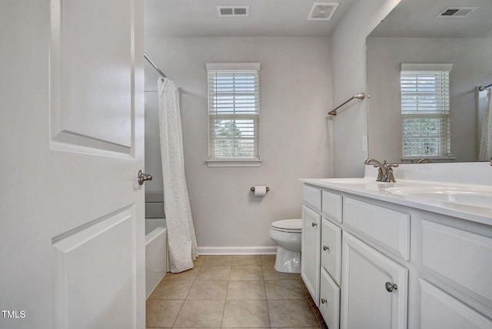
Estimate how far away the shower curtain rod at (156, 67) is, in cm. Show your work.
Edge pixels: (143, 53), (165, 77)
Physical span ≈ 32.5 cm
Span in the image = √((165 − 143)² + (77 − 53)²) = 33 px
Focal length ≈ 220 px
Distance = focal length × physical span / span in the image = 220 × 32.5 / 33 = 216.7 cm
